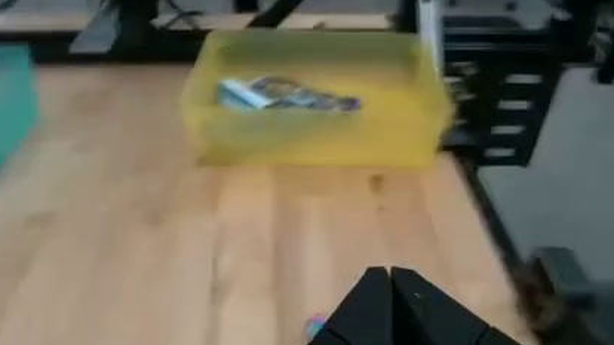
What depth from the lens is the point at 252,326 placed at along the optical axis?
13.33 inches

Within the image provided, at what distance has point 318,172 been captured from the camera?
0.48 meters

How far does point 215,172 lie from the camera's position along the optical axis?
1.565ft

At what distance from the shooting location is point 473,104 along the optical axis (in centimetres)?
70.2

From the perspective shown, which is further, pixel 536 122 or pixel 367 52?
pixel 536 122

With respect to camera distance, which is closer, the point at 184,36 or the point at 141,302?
the point at 141,302

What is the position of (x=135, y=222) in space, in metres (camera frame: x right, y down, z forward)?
(-0.147, 0.044, 0.424)

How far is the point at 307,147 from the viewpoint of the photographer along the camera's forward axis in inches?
18.23

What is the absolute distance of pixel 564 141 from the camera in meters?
1.94

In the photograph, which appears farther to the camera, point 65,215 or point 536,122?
point 536,122

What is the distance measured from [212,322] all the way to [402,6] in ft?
1.53

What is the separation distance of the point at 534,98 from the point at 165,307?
1.954 feet

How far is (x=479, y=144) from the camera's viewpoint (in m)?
0.52

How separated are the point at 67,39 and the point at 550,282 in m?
0.67

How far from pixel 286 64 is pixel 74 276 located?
353 millimetres

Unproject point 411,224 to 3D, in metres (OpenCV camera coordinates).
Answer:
(0.093, 0.046, 0.418)

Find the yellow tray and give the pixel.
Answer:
[306, 101]

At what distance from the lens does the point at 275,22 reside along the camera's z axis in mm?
621
